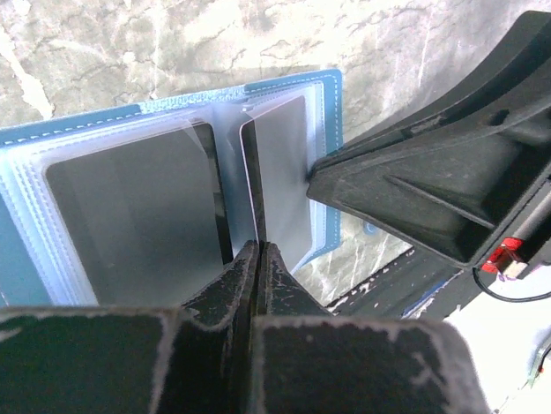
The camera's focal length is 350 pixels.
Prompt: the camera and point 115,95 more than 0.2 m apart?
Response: no

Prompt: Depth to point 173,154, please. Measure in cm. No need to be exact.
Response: 14 cm

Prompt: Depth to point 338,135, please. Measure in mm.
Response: 187 mm

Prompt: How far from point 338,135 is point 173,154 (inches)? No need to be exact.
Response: 4 in

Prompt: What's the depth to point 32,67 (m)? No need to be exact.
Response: 0.11 m

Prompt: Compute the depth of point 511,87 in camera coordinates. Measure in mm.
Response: 144 mm

